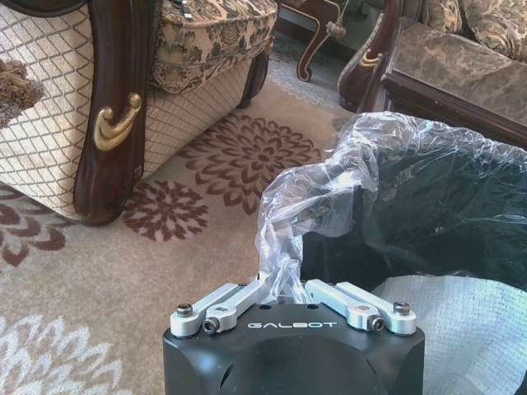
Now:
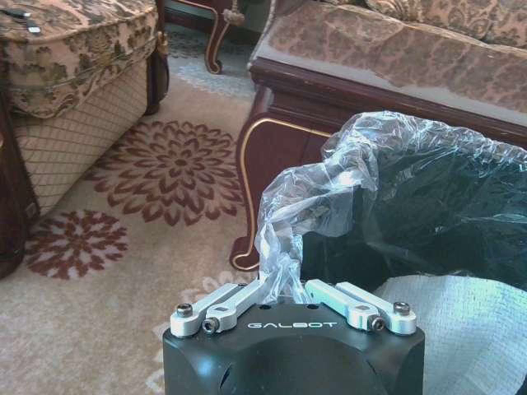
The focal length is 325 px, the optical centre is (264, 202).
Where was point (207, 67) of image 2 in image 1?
[298, 74]
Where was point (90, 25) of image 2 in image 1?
[227, 18]
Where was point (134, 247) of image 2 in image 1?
[213, 225]
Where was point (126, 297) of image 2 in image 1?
[201, 269]
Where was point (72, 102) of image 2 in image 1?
[196, 83]
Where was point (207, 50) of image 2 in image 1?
[302, 58]
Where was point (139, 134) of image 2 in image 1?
[229, 124]
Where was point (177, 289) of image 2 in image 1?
[246, 274]
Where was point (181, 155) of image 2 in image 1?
[264, 151]
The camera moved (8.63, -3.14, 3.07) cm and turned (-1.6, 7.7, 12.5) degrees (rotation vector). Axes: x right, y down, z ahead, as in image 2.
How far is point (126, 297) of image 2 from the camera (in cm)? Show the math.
Same point in image 1: (201, 269)
Lens distortion: small
Corrected for the turn = (201, 269) rotated by (1.6, -7.7, -12.5) degrees = (171, 279)
Disparity in x = 171 − 126 = 45 px
Pixels from centre = 171 − 264 = -93 px
Depth = (focal length × move right − pixels from centre × move ahead) ÷ disparity = (325 × 8.63 − (-93) × 3.07) ÷ 45 = (2804.75 − (-285.51)) ÷ 45 = 3090.26 ÷ 45 = 68.7 cm
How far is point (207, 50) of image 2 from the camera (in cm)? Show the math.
Same point in image 1: (302, 58)
Lens distortion: small
Corrected for the turn = (302, 58) rotated by (1.6, -7.7, -12.5) degrees = (225, 47)
Disparity in x = 225 − 207 = 18 px
Pixels from centre = 225 − 264 = -39 px
Depth = (focal length × move right − pixels from centre × move ahead) ÷ disparity = (325 × 8.63 − (-39) × 3.07) ÷ 18 = (2804.75 − (-119.73)) ÷ 18 = 2924.48 ÷ 18 = 162.5 cm
